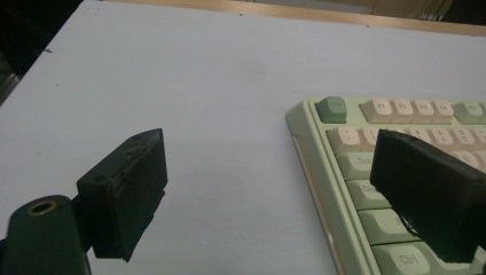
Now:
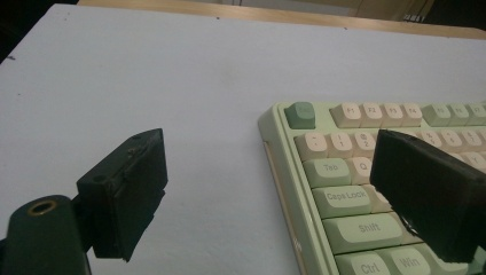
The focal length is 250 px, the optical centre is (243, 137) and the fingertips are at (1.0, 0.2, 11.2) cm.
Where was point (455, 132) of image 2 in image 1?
out of view
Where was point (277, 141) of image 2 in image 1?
[309, 135]
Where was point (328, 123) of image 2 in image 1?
[358, 118]
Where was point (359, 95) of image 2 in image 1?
[384, 92]
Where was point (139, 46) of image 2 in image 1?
[165, 41]
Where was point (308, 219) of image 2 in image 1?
[344, 210]
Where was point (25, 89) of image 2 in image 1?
[59, 81]
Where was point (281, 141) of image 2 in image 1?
[313, 135]
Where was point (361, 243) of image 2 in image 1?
[399, 234]
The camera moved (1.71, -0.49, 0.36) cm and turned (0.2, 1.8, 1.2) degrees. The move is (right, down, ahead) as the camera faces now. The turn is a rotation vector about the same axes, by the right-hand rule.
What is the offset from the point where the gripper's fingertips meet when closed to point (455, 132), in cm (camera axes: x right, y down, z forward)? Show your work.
Match in image 1: out of view, so can't triangulate
Depth ≈ 19.3 cm
Right of the camera ≈ 16.6 cm
Down from the camera ≈ -0.4 cm
From the fingertips = (right, down, depth) - fingertips = (16.6, -0.4, 19.3) - (1.0, 0.2, 11.2) = (15.6, -0.6, 8.1) cm
Between the fingers? no
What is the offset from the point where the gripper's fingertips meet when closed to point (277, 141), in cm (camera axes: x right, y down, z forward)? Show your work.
Match in image 1: (309, 135)
Lens distortion: small
With the camera's turn undone = (309, 135) rotated by (-0.2, -1.8, -1.2) degrees = (301, 135)
Disparity in x = 301 - 277 = 24 px
Pixels from centre = 301 - 243 = 58 px
Depth = (focal length · move right - pixels from centre · move ahead) / disparity = (250 · 1.71 - 58 · 0.36) / 24 = (427.5 - 20.88) / 24 = 406.62 / 24 = 16.9 cm
Right of the camera = (x - centre x) · depth / focal length = (277 - 243) · 16.9 / 250 = 2.3 cm
Down from the camera = (y - centre y) · depth / focal length = (141 - 137) · 16.9 / 250 = 0.3 cm
From the fingertips = (right, down, depth) - fingertips = (2.3, 0.3, 16.9) - (1.0, 0.2, 11.2) = (1.3, 0.1, 5.7) cm
Between the fingers? no
